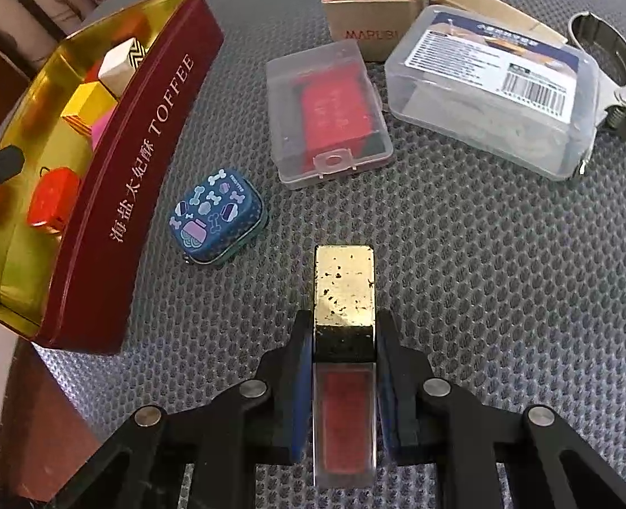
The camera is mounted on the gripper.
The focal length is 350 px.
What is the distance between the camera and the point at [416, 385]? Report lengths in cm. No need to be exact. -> 8
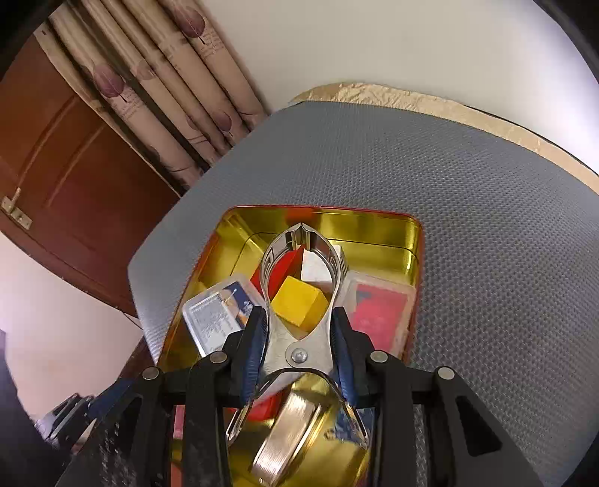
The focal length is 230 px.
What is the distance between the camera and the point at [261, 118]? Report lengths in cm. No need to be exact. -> 69
